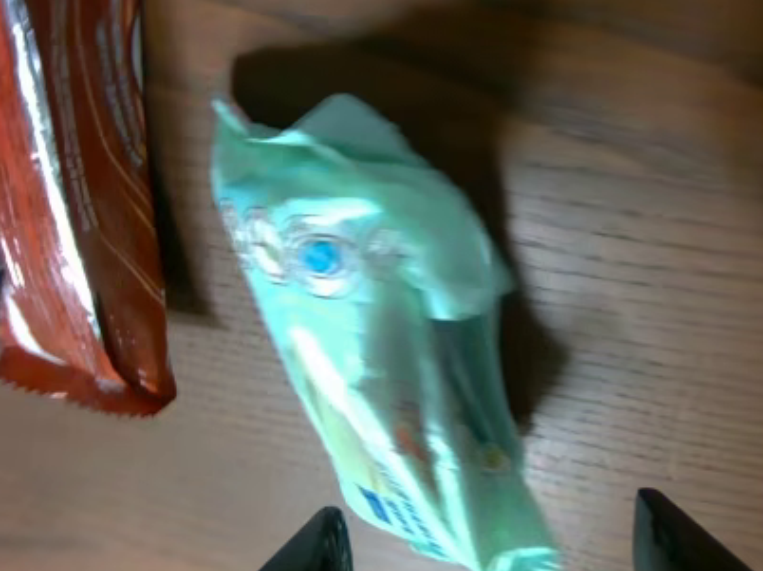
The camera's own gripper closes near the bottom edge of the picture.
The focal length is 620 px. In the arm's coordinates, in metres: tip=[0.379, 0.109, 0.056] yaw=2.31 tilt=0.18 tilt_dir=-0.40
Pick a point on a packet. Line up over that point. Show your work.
Packet: pixel (38, 40)
Spot straight below the gripper: (504, 408)
Gap right in the picture ≈ -0.084 m
Gap up in the picture ≈ 0.068 m
Picture right, in the arm's axes = (cos(yaw), sin(yaw)) = (cos(2.31), sin(2.31)) = (-0.674, 0.739)
Picture up, in the arm's axes = (-sin(yaw), cos(yaw)) = (-0.739, -0.674)
Move = gap right · picture right + gap up · picture up = -0.084 · (-0.674, 0.739) + 0.068 · (-0.739, -0.674) = (0.006, -0.108) m
New position = tip + move = (0.379, 0.109) + (0.006, -0.108) = (0.385, 0.001) m
Distance to move = √(0.006² + (-0.108)²) = 0.108 m
Lined up before moving (within 0.02 m)? 0.108 ≥ 0.02, so no
